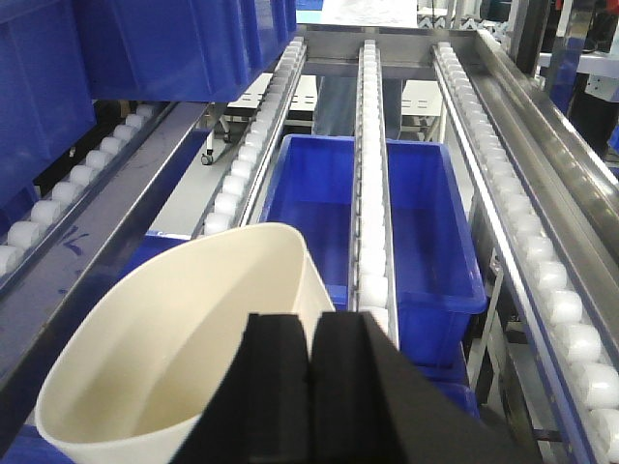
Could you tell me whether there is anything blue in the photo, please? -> Yes, there is.
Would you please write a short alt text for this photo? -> A gripper reaches toward a roller rack holding a cream-coloured, open container, with blue bins around it.
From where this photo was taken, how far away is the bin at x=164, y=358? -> The range from the camera to the bin at x=164, y=358 is 28.7 cm.
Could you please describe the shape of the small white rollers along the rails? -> They are short, rounded cylinders.
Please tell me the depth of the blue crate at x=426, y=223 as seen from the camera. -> The camera is separated from the blue crate at x=426, y=223 by 100.7 cm.
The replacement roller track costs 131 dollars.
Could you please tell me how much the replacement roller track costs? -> The replacement roller track costs 131 dollars.
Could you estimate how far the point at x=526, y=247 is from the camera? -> The point at x=526, y=247 sits 43.6 cm from the camera.
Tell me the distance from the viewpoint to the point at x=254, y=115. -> The depth of the point at x=254, y=115 is 70.2 cm.
